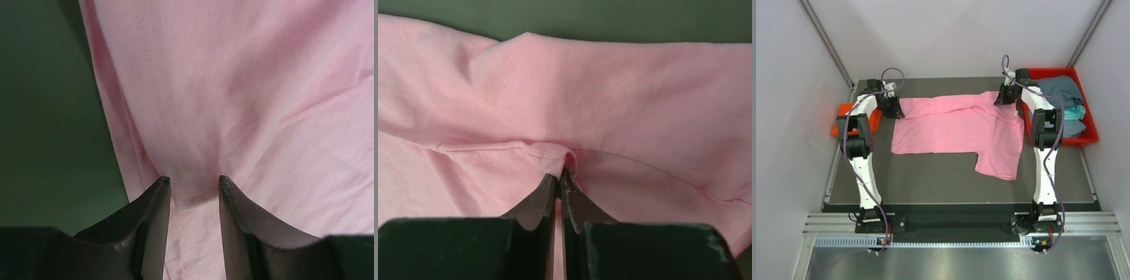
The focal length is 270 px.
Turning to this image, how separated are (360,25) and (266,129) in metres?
0.095

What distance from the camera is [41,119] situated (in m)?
0.124

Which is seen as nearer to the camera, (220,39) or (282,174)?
(220,39)

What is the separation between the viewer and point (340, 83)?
0.606 feet

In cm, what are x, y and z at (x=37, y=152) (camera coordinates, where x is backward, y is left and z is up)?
(-12.8, 7.0, -0.6)

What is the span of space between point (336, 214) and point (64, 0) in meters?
0.250

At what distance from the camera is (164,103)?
0.451 ft

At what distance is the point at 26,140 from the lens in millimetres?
125

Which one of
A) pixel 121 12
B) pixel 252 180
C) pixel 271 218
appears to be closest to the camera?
pixel 271 218

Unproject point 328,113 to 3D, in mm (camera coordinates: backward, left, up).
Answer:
(-191, -101, 19)

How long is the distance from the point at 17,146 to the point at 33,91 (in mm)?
27

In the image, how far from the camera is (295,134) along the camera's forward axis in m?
0.185

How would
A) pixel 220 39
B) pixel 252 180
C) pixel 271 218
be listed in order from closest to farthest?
pixel 271 218 → pixel 220 39 → pixel 252 180

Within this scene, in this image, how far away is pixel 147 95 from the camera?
0.433 ft

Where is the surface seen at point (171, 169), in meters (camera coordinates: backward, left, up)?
(-0.151, 0.008, -0.017)

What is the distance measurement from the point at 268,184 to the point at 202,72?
97mm

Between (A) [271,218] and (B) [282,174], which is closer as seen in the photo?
(A) [271,218]

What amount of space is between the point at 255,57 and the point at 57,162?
0.382ft

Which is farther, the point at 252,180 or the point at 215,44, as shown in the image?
the point at 252,180

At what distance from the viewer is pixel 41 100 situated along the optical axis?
122 millimetres

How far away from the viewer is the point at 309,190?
21.0cm

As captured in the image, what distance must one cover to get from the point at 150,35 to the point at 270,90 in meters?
0.071

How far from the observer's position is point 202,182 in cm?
15.8
